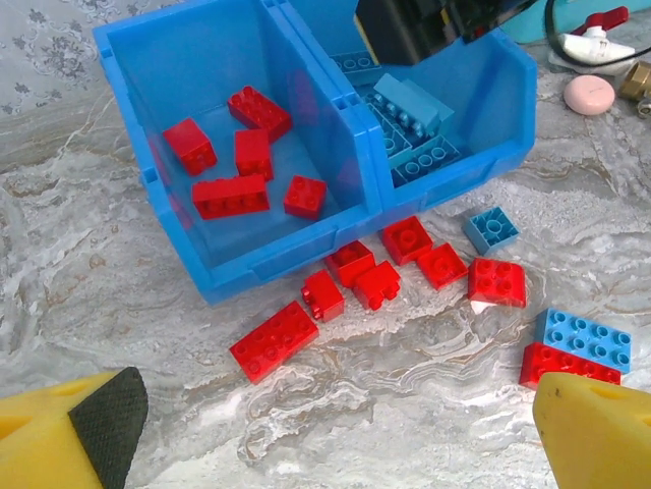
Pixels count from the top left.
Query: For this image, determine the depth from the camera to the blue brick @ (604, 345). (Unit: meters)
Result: 0.303 m, roughly.
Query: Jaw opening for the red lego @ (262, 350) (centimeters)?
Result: My estimate is 3.4 cm.
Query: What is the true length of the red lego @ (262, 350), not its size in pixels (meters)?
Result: I'd guess 0.062 m.
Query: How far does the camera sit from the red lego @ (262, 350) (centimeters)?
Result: Around 30.4 cm.
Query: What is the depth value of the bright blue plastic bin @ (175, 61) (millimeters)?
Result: It's about 375 mm away.
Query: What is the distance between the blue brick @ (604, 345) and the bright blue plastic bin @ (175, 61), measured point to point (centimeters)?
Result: Roughly 44.2 cm in a straight line.
